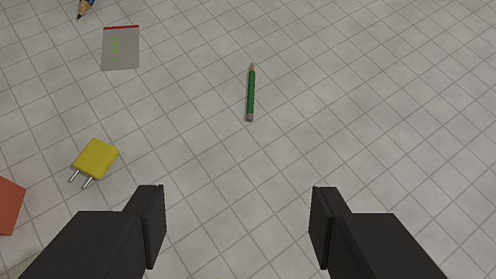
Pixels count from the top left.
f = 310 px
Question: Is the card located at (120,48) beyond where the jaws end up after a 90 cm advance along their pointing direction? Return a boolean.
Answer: false

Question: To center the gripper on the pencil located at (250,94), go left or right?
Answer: right

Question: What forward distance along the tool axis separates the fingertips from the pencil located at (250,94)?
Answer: 31.2 cm

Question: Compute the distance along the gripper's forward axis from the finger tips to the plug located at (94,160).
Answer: 22.9 cm

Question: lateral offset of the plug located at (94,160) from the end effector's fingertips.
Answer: left 17.3 cm

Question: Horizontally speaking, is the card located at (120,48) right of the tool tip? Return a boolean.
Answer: false

